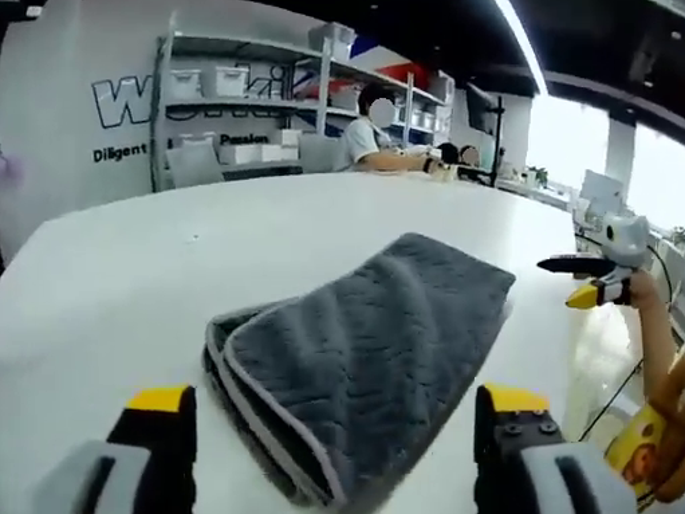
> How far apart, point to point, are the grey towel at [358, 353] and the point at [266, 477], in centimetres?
11.6 centimetres
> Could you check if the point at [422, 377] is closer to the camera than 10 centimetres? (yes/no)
no
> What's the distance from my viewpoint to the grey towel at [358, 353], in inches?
8.2 inches
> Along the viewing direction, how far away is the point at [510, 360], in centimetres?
24.9 centimetres
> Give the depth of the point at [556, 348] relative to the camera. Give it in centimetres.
26.1 centimetres
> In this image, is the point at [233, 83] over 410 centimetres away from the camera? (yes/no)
no
